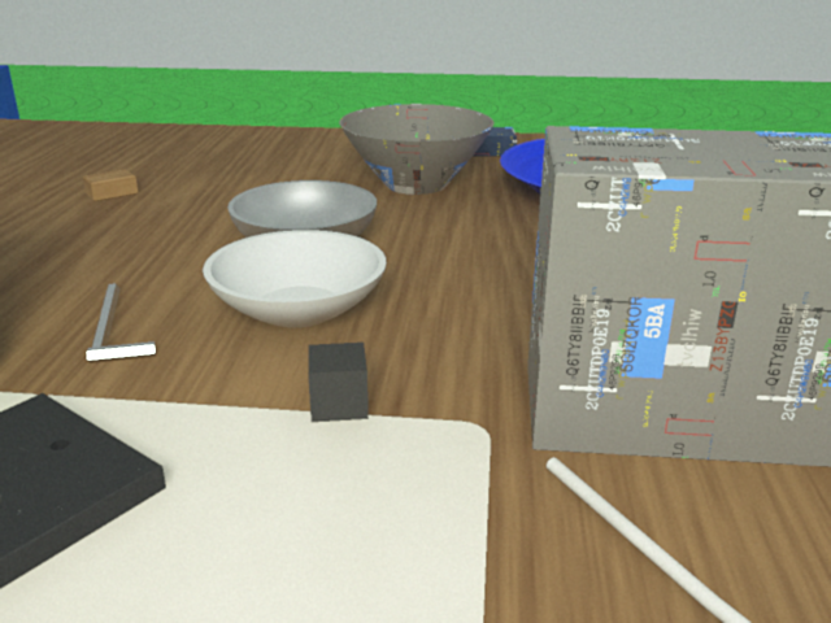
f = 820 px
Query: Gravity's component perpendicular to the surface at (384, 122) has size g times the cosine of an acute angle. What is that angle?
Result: 58 deg
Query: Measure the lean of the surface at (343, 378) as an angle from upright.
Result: 2 deg
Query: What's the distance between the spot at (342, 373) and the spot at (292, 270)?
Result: 143 mm
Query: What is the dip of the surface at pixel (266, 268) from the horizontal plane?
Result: 43 deg
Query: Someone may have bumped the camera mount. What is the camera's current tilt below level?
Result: 27 deg
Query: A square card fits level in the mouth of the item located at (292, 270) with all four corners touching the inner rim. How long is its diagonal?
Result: 87 mm
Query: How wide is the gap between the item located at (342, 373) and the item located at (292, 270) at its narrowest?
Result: 40 mm
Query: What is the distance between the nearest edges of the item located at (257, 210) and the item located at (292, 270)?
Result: 5 mm
